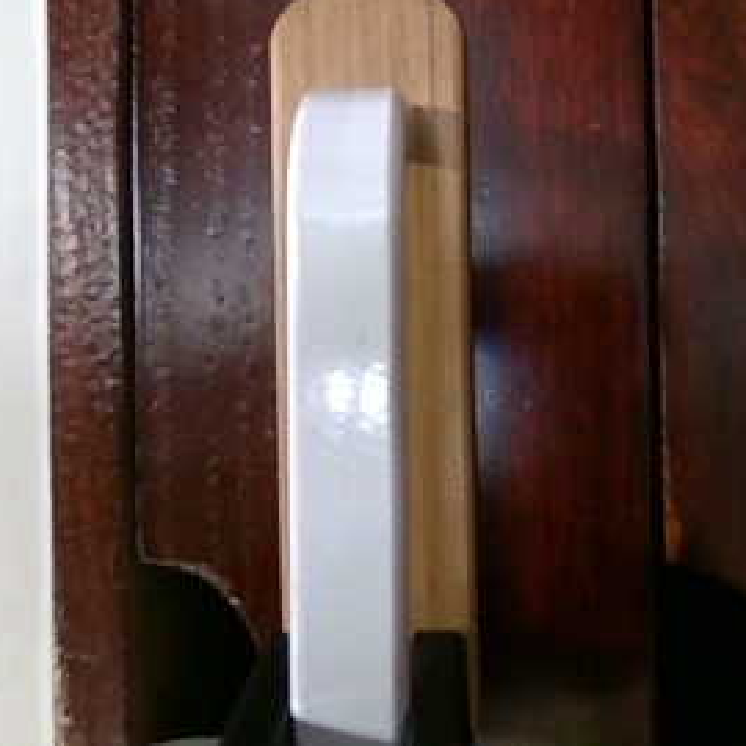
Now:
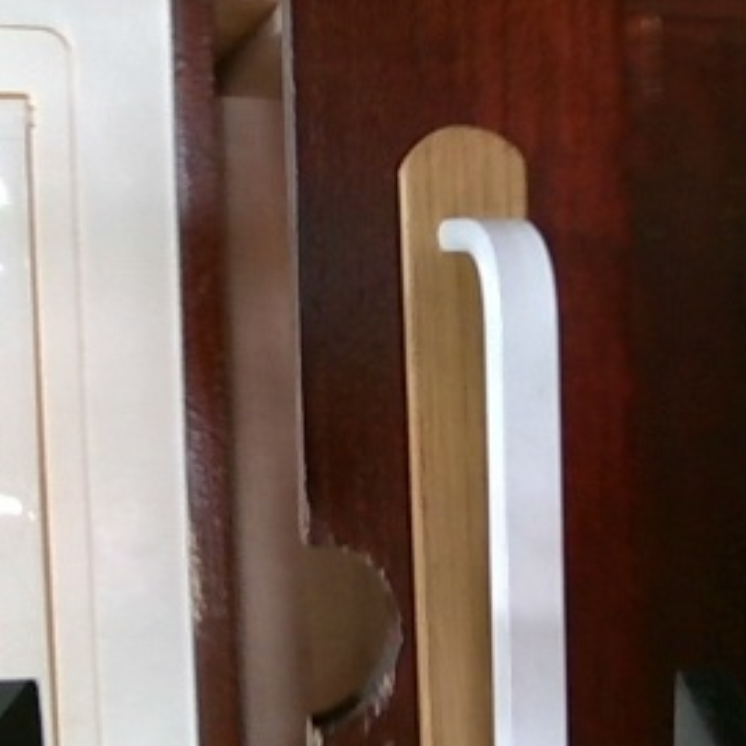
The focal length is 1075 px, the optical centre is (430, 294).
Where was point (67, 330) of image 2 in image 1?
out of view
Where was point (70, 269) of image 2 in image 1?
out of view
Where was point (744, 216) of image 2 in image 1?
out of view
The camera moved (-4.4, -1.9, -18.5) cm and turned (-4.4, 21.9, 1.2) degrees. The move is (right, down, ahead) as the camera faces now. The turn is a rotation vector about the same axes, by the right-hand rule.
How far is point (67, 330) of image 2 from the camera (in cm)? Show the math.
In image 1: out of view, so can't triangulate
Estimated depth ≈ 31.0 cm
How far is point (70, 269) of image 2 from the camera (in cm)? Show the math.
In image 1: out of view, so can't triangulate
Estimated depth ≈ 30.9 cm
